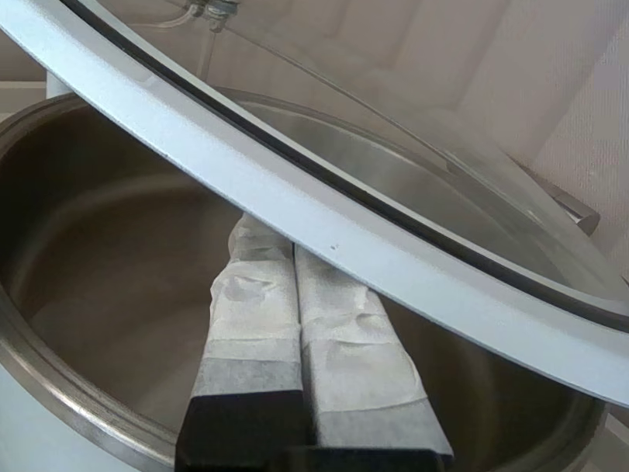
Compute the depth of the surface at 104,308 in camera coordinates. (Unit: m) 0.305 meters
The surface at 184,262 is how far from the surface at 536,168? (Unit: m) 0.269 meters
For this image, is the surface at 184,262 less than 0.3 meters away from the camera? nope
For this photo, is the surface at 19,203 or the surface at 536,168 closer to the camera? the surface at 19,203
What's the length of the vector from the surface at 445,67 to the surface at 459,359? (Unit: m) 0.262 meters
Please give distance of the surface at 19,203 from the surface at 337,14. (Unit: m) 0.374 meters
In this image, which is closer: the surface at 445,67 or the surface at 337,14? the surface at 445,67
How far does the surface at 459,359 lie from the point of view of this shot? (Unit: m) 0.277 meters
